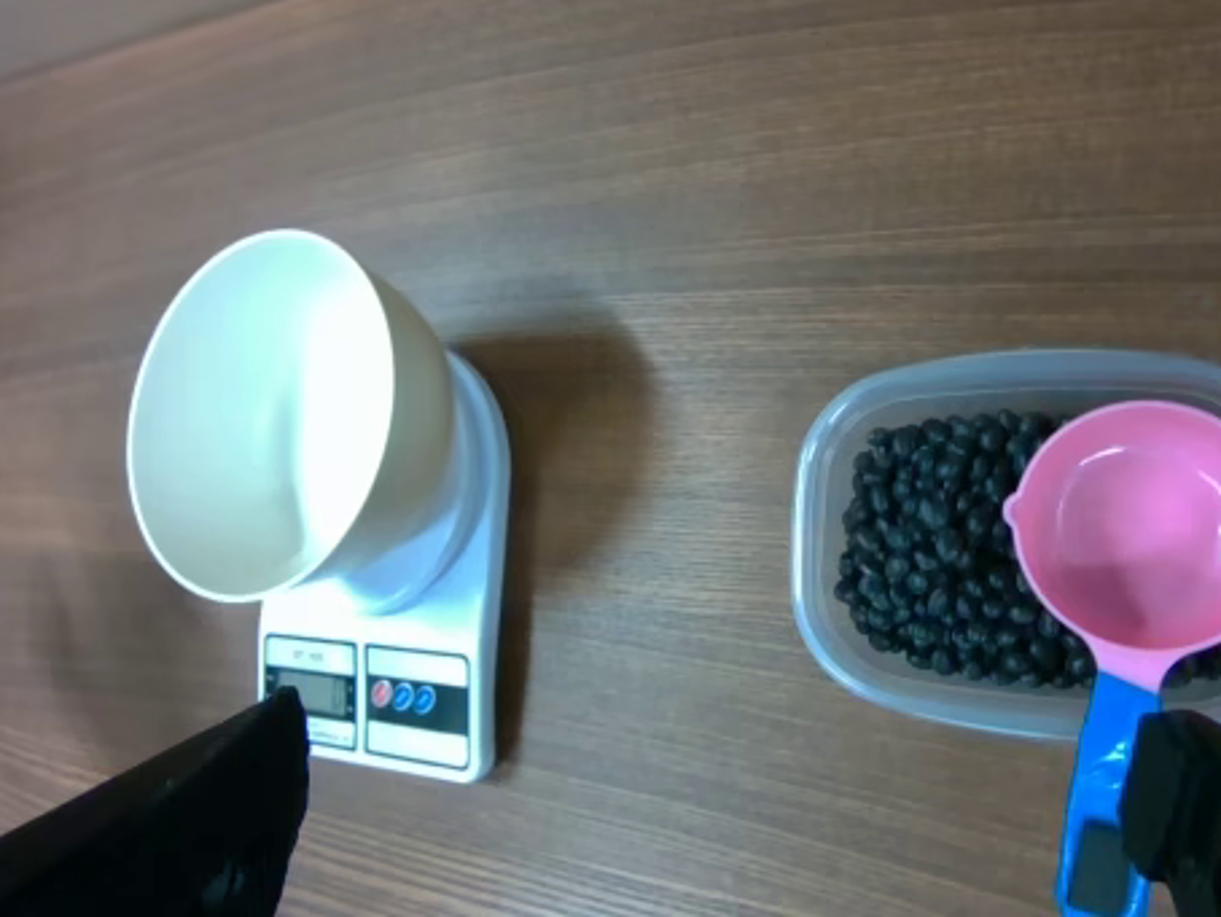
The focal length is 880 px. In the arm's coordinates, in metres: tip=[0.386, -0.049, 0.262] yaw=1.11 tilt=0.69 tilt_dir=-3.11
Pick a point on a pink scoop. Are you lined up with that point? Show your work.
Pink scoop: at (1149, 528)
Going straight down, the gripper lands at: (965, 639)
Error right in the picture: about 0.059 m
Error up in the picture: about 0.037 m
Picture right, in the arm's axes = (cos(yaw), sin(yaw)) = (cos(1.11), sin(1.11)) = (0.445, 0.896)
Picture up, in the arm's axes = (-sin(yaw), cos(yaw)) = (-0.896, 0.445)
Move = error right * picture right + error up * picture up = 0.059 * (0.445, 0.896) + 0.037 * (-0.896, 0.445) = (-0.007, 0.069) m
New position = tip + move = (0.386, -0.049) + (-0.007, 0.069) = (0.379, 0.020) m
Length of the move = sqrt((-0.007)^2 + 0.069^2) = 0.069 m
Lined up (within 0.02 m)? 0.069 >= 0.02, so no
